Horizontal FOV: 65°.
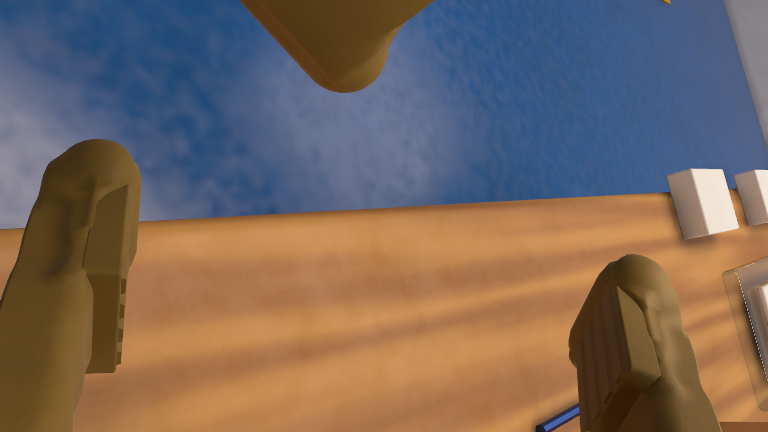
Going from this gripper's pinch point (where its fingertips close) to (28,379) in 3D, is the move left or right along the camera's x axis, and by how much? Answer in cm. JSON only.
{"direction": "left", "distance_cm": 4.0}

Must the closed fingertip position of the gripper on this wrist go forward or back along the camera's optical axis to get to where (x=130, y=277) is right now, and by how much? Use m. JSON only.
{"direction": "forward", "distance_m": 0.162}

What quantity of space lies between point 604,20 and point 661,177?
0.769m

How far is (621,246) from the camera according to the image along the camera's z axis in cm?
67.3

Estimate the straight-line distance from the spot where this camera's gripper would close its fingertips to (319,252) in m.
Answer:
0.249

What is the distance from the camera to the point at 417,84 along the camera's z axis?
5.573 ft

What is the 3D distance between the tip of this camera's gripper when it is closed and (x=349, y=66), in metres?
0.052

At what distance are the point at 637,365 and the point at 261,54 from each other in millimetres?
1334

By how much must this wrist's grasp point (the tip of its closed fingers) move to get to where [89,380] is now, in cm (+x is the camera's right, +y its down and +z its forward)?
(-13.2, 6.7, 13.9)

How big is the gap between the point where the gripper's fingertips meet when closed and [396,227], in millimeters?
299

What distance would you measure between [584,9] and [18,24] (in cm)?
228.0

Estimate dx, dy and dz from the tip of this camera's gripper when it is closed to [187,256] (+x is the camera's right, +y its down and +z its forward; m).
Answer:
(-0.102, 0.013, 0.185)

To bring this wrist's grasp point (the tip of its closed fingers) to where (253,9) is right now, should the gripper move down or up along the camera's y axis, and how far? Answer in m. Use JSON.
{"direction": "up", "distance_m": 0.041}

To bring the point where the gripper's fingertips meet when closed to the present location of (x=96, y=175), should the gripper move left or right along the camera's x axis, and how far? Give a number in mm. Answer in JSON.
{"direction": "left", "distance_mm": 50}

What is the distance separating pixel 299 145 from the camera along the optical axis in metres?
1.353

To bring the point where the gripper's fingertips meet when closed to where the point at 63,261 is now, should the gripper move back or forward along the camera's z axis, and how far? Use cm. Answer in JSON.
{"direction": "back", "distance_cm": 4.5}

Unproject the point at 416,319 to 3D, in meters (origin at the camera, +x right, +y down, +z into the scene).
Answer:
(0.023, 0.073, 0.426)

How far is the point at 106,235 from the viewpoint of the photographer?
3.87 inches

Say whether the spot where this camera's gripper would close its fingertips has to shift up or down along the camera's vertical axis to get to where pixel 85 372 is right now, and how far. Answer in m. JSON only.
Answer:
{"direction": "down", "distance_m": 0.017}

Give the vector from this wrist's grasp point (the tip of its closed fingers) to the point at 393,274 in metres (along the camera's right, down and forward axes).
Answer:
(0.009, 0.033, 0.286)
